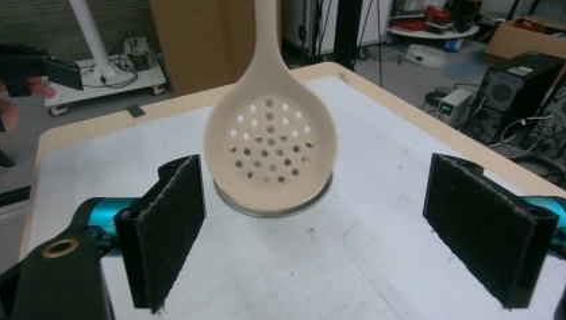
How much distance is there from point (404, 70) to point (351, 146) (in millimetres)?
2135

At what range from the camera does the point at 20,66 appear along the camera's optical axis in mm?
302

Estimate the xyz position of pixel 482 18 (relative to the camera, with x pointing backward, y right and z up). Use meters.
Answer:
(-2.679, 1.839, 1.306)

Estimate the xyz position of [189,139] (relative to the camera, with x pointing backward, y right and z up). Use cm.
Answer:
(-43.2, -13.7, 3.0)

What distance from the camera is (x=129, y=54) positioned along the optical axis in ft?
6.643

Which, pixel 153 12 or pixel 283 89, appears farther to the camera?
pixel 153 12

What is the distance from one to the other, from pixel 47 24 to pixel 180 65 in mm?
1132

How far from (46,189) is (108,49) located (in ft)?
7.443

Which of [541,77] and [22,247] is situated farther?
[541,77]

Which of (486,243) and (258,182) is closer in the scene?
(486,243)

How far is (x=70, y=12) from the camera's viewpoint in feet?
6.905

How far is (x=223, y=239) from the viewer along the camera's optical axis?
0.973 feet

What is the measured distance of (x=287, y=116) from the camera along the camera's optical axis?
23.0 cm

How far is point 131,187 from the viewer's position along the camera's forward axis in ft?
1.173

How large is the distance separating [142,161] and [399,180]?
0.335 meters

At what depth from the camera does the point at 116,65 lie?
2076 millimetres

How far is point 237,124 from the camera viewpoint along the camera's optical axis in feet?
0.759

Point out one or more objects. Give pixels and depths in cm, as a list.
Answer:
- spoon bowl (272, 153): 23.7 cm
